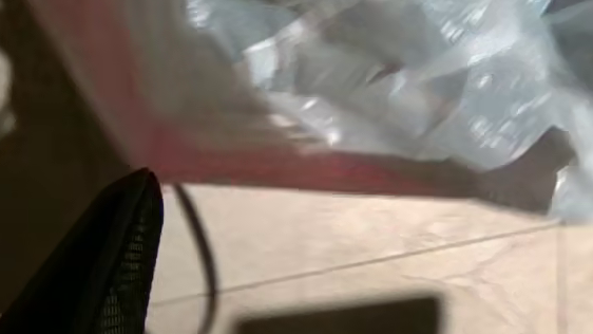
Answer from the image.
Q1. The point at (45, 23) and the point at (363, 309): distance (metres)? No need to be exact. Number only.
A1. 0.28

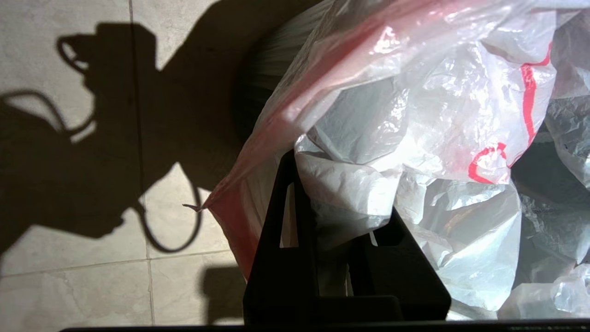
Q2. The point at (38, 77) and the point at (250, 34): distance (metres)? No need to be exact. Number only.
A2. 0.22

